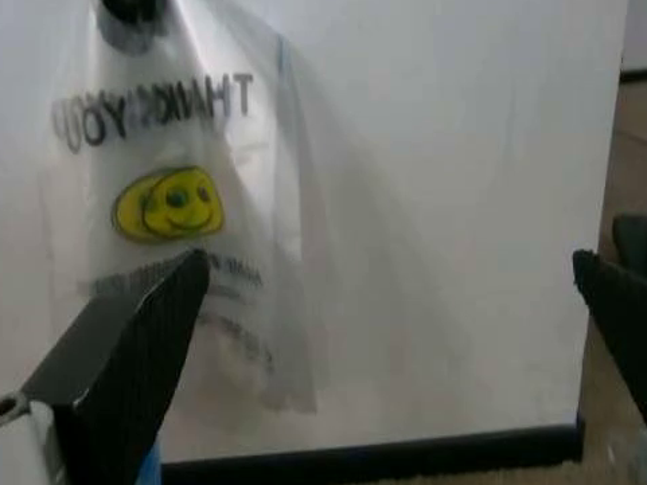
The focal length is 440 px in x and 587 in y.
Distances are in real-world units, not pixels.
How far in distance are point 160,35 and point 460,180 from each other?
0.342m

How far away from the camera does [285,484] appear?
63.4 cm

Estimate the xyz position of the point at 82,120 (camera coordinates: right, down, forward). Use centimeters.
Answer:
(-24.6, -9.4, 45.5)

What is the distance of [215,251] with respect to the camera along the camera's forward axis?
0.499m

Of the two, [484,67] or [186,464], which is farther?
[186,464]

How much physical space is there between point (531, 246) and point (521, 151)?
0.302 feet

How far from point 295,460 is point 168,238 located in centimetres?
30.0

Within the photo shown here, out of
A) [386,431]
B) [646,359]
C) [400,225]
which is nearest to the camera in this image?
[646,359]

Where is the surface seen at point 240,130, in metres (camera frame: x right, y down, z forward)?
(-0.079, -0.080, 0.421)

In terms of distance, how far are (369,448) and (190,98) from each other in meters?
0.420

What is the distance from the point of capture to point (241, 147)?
0.422m

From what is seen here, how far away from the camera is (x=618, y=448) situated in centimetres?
58.7

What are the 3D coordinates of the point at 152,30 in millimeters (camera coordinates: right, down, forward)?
(-170, -159, 444)

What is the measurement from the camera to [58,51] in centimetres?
47.6

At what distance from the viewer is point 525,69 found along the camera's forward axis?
1.519 ft

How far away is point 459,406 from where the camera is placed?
0.587m

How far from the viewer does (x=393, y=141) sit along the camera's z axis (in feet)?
1.605

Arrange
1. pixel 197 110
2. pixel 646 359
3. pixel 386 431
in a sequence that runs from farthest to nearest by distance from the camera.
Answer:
1. pixel 386 431
2. pixel 197 110
3. pixel 646 359

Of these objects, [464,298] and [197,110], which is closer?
[197,110]

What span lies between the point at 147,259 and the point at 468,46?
0.392m

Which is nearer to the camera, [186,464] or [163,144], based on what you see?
[163,144]

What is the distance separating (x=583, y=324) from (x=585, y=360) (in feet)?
0.675

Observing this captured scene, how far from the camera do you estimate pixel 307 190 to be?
0.508 m
